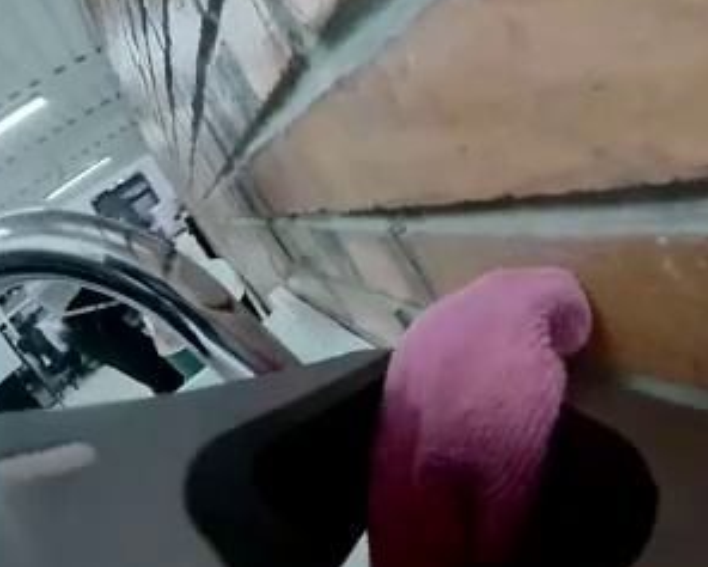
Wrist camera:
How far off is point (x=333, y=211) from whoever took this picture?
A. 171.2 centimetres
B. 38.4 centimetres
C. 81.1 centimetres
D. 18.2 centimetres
D
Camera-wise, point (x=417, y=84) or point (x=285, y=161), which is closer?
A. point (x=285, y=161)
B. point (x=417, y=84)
B
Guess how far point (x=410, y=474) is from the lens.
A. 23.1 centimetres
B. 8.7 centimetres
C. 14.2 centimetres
B
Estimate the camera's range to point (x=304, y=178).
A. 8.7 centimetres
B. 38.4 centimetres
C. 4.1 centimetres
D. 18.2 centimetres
D
